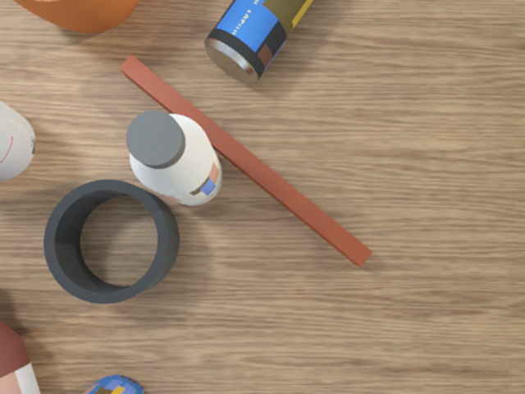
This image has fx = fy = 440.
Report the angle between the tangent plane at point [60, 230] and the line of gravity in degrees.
1
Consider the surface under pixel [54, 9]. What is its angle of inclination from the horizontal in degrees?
87
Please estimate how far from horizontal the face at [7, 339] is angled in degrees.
81
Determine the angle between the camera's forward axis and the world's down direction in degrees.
5
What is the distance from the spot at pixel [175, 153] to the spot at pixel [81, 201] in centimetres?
14.2
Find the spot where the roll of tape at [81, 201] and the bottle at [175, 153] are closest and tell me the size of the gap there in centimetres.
0.7
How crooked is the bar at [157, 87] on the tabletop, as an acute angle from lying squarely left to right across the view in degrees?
39
